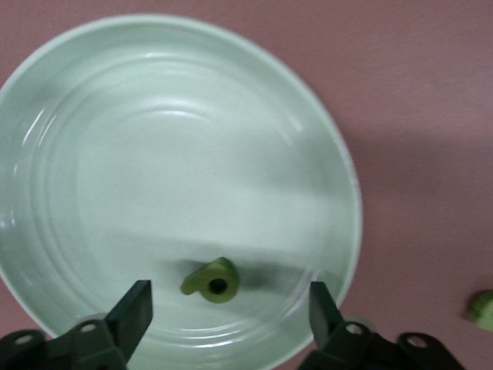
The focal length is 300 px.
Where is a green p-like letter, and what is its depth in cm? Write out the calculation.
Position in the image: (216, 280)
Endpoints: (201, 267), (221, 302)
Size in the image = √((221 - 201)² + (302 - 267)²) = 40 px
Real size ≈ 2.4 cm
Distance = focal length × real size / size in the image = 300 × 2.4 / 40 = 18.0 cm
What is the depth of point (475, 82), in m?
0.147
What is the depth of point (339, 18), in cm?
14.4
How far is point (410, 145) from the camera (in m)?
0.157
